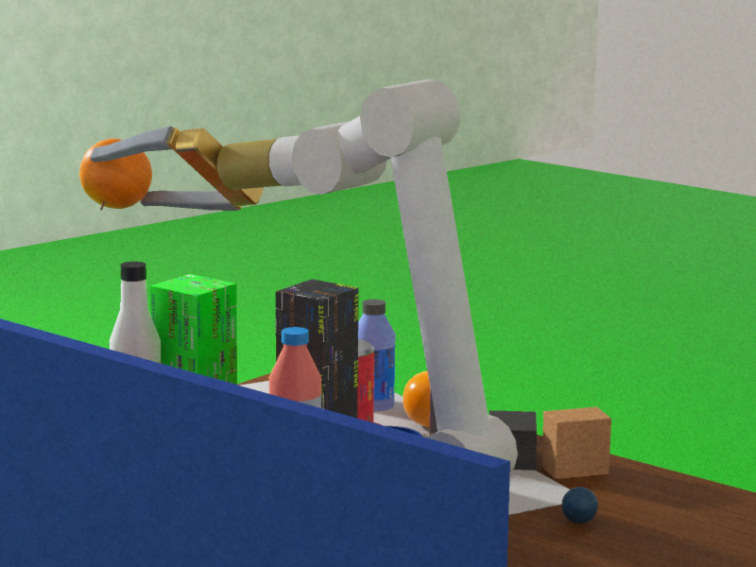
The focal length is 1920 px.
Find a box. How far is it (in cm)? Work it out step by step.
Pixel: (575, 442)
Endpoints: (576, 408), (576, 476)
Apparent size = 476 - 408 = 68 px
True size ≈ 7.9 cm
Depth = focal length * true size / apparent size = 1920 * 7.9 / 68 = 223.1 cm
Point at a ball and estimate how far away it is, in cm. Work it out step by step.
Pixel: (579, 505)
Endpoints: (561, 505), (597, 505)
Apparent size = 597 - 561 = 36 px
True size ≈ 3.9 cm
Depth = focal length * true size / apparent size = 1920 * 3.9 / 36 = 208.0 cm
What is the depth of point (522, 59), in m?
7.526
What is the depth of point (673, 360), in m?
4.998
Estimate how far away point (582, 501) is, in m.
2.081
